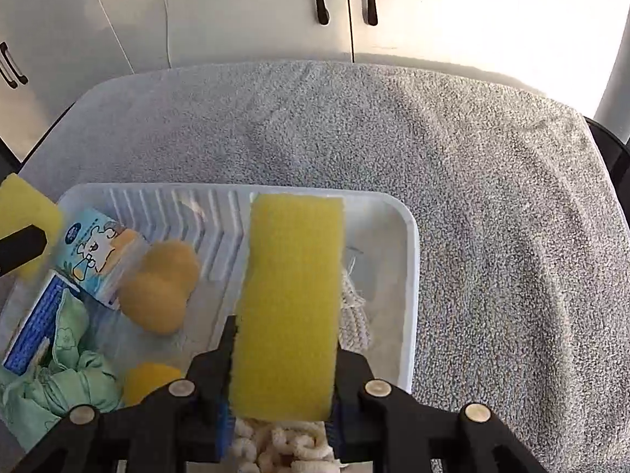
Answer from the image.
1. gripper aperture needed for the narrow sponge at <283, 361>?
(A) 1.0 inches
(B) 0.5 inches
A
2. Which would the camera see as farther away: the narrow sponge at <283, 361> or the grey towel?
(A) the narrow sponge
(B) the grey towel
B
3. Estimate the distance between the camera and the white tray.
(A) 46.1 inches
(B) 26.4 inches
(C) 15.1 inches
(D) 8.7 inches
D
